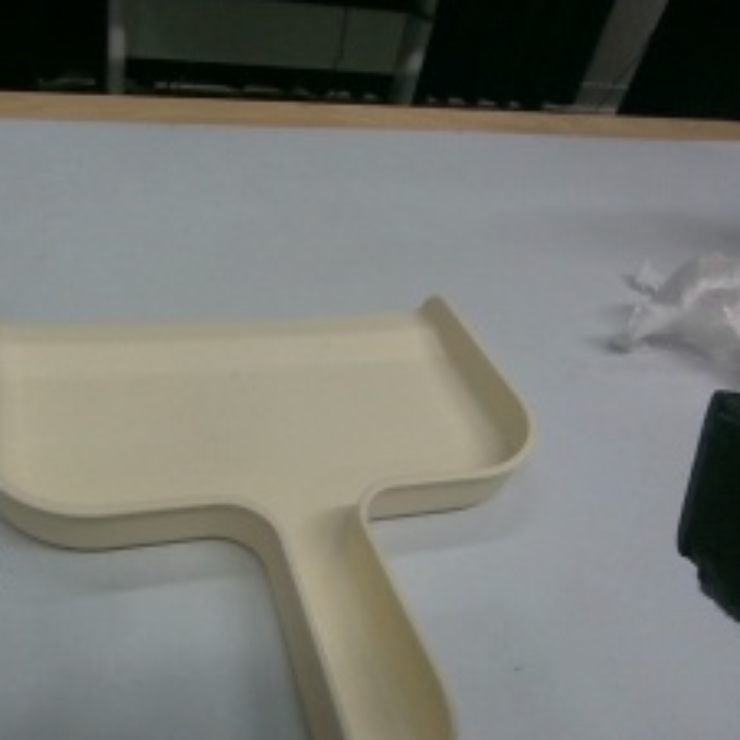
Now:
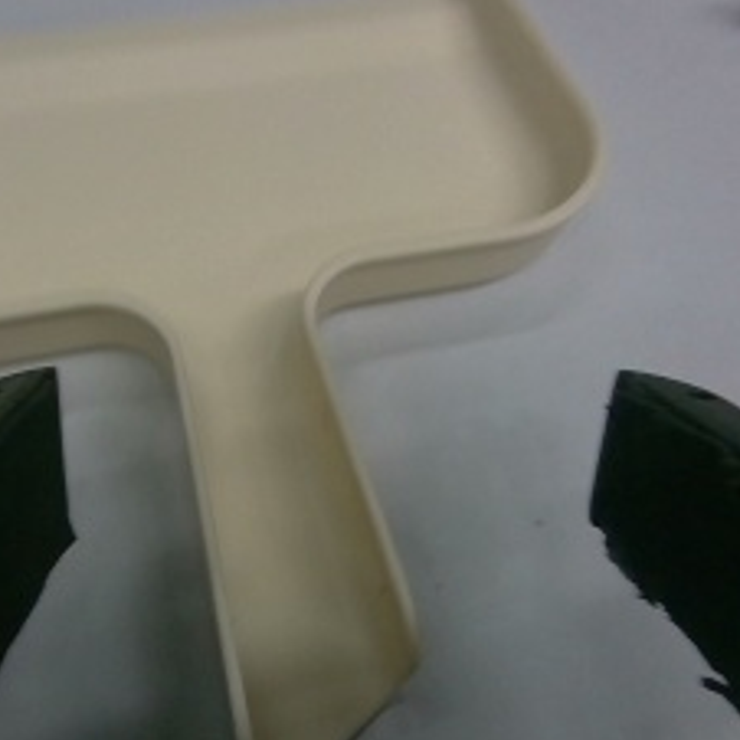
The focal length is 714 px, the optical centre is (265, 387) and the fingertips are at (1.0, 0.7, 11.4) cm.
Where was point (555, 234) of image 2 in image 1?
[507, 477]
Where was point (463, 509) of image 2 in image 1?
[468, 656]
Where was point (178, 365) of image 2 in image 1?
[284, 543]
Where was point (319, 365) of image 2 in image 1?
[374, 549]
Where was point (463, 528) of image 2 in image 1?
[470, 669]
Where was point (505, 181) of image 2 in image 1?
[472, 441]
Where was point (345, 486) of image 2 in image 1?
[396, 626]
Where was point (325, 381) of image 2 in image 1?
[380, 559]
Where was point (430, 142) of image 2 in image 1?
[420, 413]
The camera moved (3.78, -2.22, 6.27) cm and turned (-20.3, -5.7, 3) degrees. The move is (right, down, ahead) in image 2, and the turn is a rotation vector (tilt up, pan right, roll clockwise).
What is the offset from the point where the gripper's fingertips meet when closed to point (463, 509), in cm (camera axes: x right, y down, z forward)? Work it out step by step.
Match in image 1: (468, 656)
Lens distortion: small
With the camera's turn undone = (468, 656) rotated by (20.3, 5.7, -3) degrees = (539, 383)
Shift in y = 383 - 509 = -126 px
Pixels from centre = 383 - 387 = -4 px
Depth = (focal length * move down - pixels from centre * move ahead) / shift = (714 * (-2.22) - (-4) * 6.27) / (-126) = (-1585.08 - (-25.08)) / (-126) = -1560 / (-126) = 12.4 cm
Right of the camera = (x - centre x) * depth / focal length = (463 - 265) * 12.4 / 714 = 3.4 cm
Down from the camera = (y - centre y) * depth / focal length = (509 - 387) * 12.4 / 714 = 2.1 cm
Offset = (right, down, depth) - fingertips = (3.4, 2.1, 12.4) - (1.0, 0.7, 11.4) = (2.4, 1.4, 1.0) cm
Is that point where the fingertips would close? maybe
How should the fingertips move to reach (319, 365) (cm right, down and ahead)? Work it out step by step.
Match in image 1: (374, 549)
Lens distortion: small
With the camera's turn undone = (374, 549) rotated by (20.3, 5.7, -3) degrees = (448, 285)
Shift in x = 448 - 319 = 129 px
Pixels from centre = 448 - 265 = 183 px
Depth = (focal length * move right - pixels from centre * move ahead) / shift = (714 * 3.78 - 183 * 6.27) / 129 = (2698.92 - 1147.41) / 129 = 1551.51 / 129 = 12.0 cm
Right of the camera = (x - centre x) * depth / focal length = (319 - 265) * 12.0 / 714 = 0.9 cm
Down from the camera = (y - centre y) * depth / focal length = (365 - 387) * 12.0 / 714 = -0.4 cm
Offset = (right, down, depth) - fingertips = (0.9, -0.4, 12.0) - (1.0, 0.7, 11.4) = (-0.1, -1.1, 0.6) cm
Is that point where the fingertips would close? maybe
